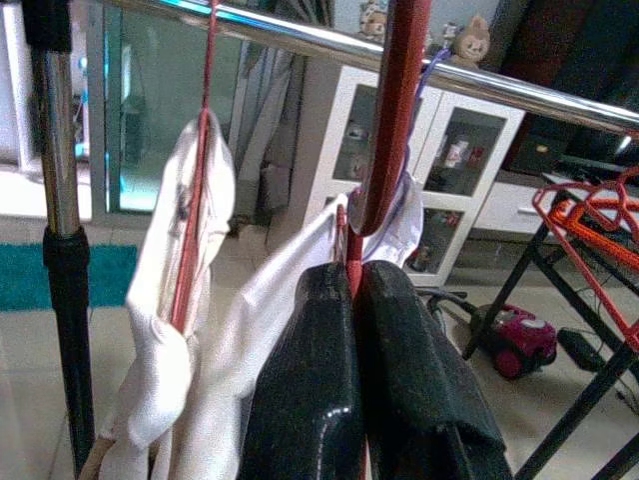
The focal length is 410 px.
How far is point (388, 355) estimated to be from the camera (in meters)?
0.065

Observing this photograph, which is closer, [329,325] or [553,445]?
[329,325]

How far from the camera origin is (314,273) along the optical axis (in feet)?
0.281

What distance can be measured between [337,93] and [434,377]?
1094mm

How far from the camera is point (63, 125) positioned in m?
0.365

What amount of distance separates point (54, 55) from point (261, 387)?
14.76 inches

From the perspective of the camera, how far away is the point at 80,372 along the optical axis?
481 millimetres

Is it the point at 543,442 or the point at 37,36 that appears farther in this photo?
the point at 543,442

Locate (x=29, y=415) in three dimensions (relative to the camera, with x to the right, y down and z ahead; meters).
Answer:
(-0.634, 0.376, 0.874)

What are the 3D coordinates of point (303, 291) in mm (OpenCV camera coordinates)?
(-4, 10, 80)

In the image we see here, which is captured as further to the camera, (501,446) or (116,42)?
(116,42)

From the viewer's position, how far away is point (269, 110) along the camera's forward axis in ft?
4.304

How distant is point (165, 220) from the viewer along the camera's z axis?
293 mm

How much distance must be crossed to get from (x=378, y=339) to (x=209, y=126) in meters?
0.294

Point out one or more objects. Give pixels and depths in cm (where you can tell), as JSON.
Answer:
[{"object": "steel rail", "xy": [463, 79], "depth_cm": 30.4}, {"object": "red hanger", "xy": [384, 149]}]

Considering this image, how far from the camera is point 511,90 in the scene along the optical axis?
1.037 feet

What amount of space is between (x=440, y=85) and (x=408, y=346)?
0.289 metres

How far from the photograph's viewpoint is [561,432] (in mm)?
738
